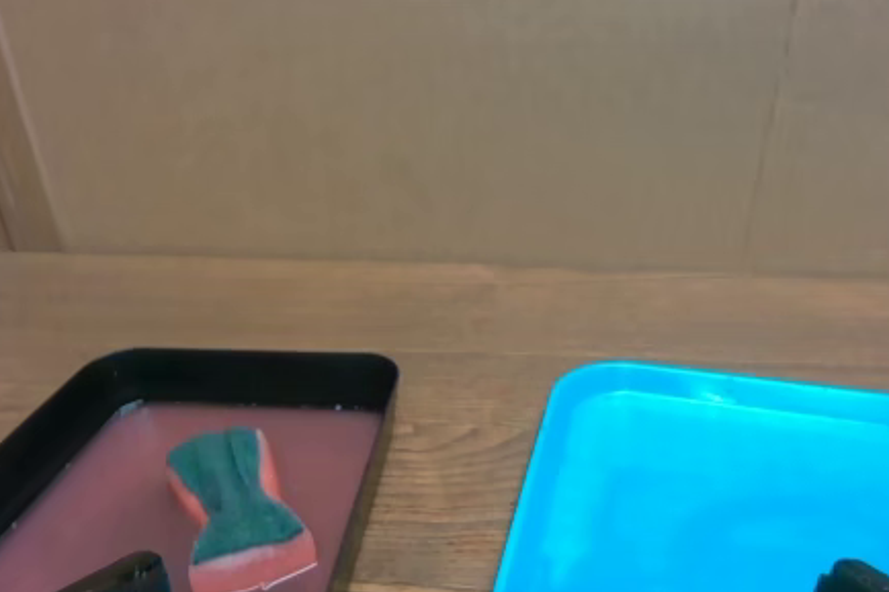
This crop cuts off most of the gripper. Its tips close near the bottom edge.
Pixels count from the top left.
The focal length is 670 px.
> Should the hand be moved left or right to match up with the sponge at 255,547?
left
> Robot self-check: advance 0.064 meters in gripper direction; still short of the sponge at 255,547?
Yes.
